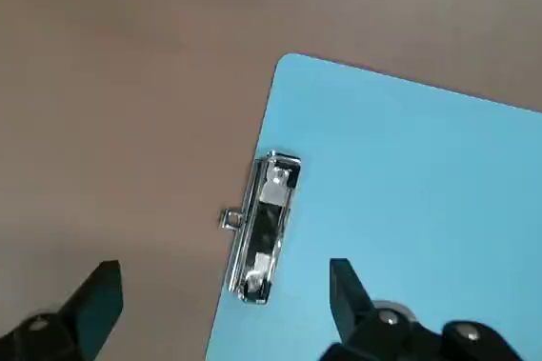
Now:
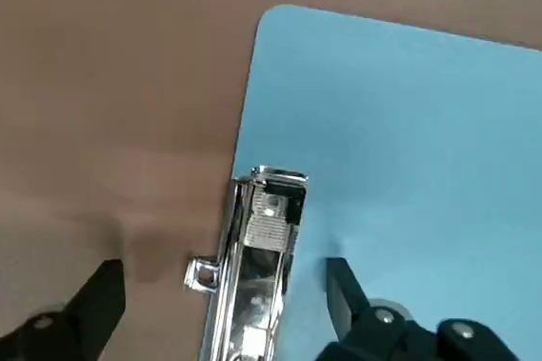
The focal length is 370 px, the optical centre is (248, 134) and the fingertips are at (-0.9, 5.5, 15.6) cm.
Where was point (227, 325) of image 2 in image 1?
[245, 251]
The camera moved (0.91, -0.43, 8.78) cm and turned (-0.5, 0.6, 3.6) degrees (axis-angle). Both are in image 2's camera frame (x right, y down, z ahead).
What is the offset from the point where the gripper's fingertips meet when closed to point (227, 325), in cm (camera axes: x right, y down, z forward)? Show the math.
Same point in image 1: (245, 251)
Lens distortion: small
With the camera's turn undone = (245, 251) rotated by (0.5, -0.6, -3.6) degrees = (248, 248)
Parallax in y = 248 - 325 = -77 px
Pixels from centre = 248 - 134 = 114 px
Depth = (focal length · move down - pixels from centre · move ahead) / parallax = (370 · (-0.43) - 114 · 8.78) / (-77) = (-159.1 - 1000.92) / (-77) = -1160.02 / (-77) = 15.1 cm
Right of the camera = (x - centre x) · depth / focal length = (227 - 248) · 15.1 / 370 = -0.9 cm
Down from the camera = (y - centre y) · depth / focal length = (325 - 134) · 15.1 / 370 = 7.8 cm
Offset = (right, down, depth) - fingertips = (-0.9, 7.8, 15.1) - (-0.9, 5.5, 15.6) = (0.0, 2.3, -0.5) cm
Between the fingers? no
